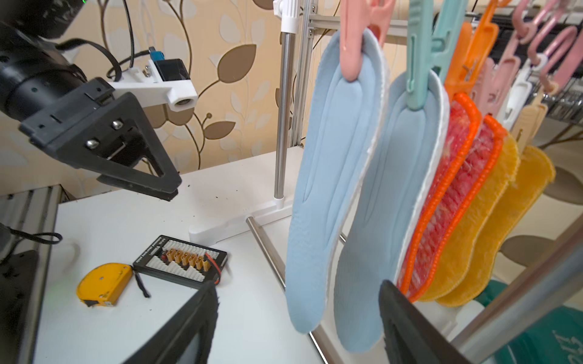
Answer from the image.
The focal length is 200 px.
Side offset from my fingertips to the black connector board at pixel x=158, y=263? Round it. Use a full sentence.

The left/right displacement of the black connector board relative to the tool tip is 25 centimeters to the left.

how far the teal clip at pixel x=430, y=49 from gripper fingers
Round it. Use a full sentence.

Measured from the fingertips, the teal clip at pixel x=430, y=49 is 14 centimeters away.

Along the gripper's pointing direction, would the black connector board lie beyond a 9 centimeters advance? True or false?

true

